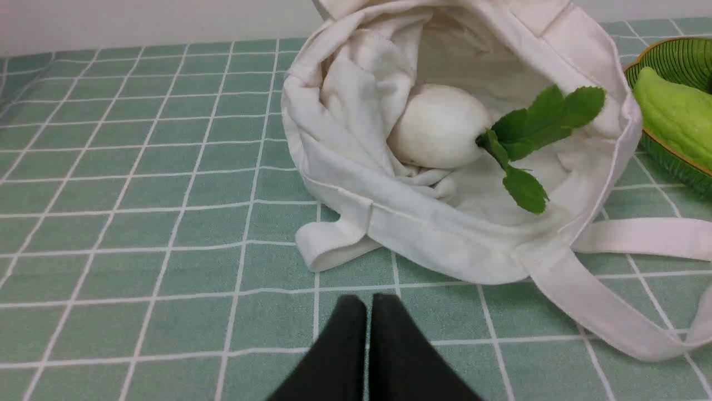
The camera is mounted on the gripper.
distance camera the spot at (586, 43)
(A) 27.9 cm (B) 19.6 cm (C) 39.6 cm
(A)
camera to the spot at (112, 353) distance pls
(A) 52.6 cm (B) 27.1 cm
(B)
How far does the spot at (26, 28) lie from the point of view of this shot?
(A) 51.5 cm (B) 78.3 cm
(A)
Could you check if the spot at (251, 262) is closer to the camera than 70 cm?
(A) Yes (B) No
(A)
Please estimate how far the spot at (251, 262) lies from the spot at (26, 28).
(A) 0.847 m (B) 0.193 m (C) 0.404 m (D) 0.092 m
(C)
